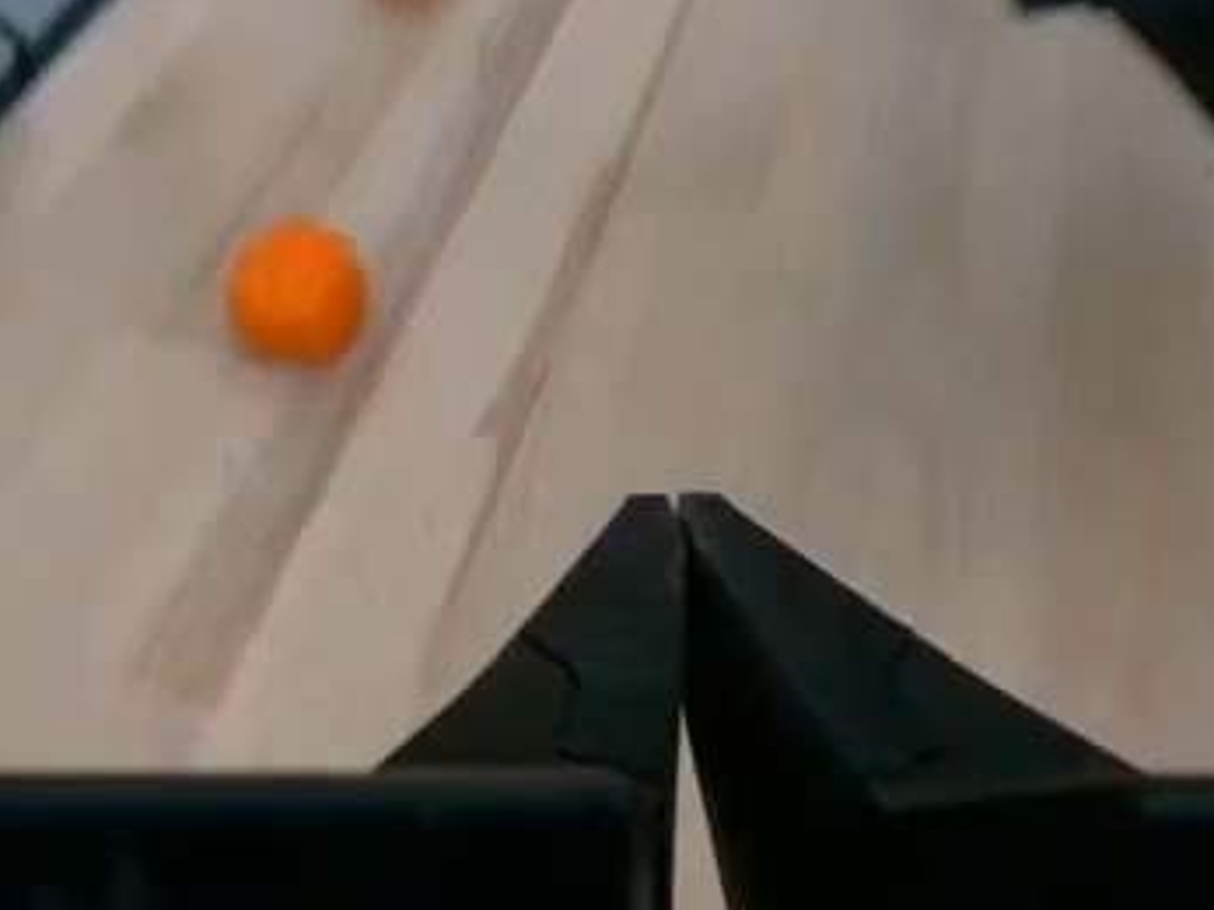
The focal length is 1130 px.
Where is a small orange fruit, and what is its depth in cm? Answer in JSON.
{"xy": [299, 274], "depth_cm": 32.6}
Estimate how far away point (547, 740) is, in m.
0.06
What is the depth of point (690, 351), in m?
0.33
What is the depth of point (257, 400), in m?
0.33
